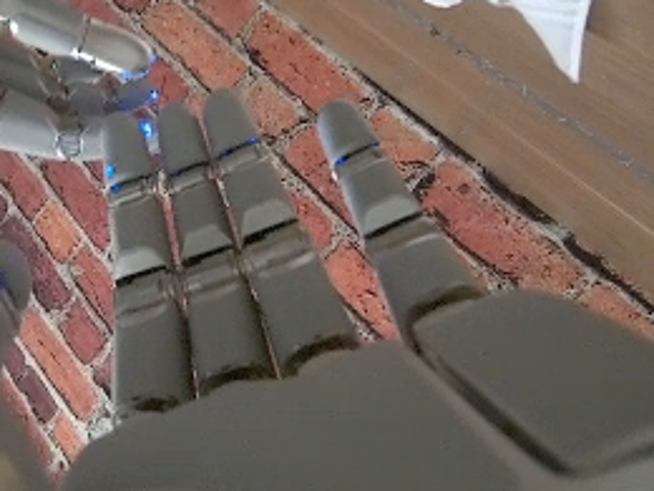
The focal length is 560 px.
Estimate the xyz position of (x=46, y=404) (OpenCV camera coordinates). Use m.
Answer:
(-0.448, 0.241, 0.826)

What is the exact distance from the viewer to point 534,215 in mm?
720

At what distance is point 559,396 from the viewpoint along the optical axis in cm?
7.3

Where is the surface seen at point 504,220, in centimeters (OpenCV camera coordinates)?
(18.3, -2.6, 72.5)

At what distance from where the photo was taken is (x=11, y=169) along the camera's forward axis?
2.863 feet

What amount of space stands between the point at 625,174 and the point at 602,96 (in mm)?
112

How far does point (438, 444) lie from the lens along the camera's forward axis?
2.69 inches

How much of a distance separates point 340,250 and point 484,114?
224 millimetres

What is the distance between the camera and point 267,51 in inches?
30.95

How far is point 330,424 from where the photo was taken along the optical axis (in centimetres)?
7.0

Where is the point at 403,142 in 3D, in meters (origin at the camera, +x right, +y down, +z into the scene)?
(0.083, -0.116, 0.750)

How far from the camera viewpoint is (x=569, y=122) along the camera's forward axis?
495 mm

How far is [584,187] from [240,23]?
46.0cm

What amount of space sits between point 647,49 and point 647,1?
38 mm

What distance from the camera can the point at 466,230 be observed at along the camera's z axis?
2.397 ft

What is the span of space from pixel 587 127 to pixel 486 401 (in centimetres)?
44.8

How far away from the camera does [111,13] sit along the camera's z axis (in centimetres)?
83.9

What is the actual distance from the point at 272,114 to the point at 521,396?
2.409 ft
